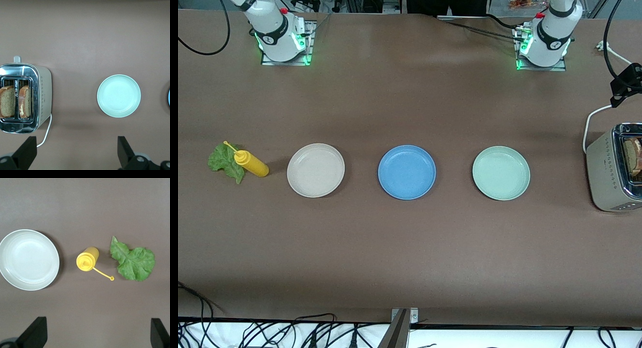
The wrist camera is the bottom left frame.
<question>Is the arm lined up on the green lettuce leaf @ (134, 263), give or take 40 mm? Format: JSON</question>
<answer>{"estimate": false}</answer>
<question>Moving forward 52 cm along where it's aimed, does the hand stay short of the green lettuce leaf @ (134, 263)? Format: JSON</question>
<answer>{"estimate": false}</answer>
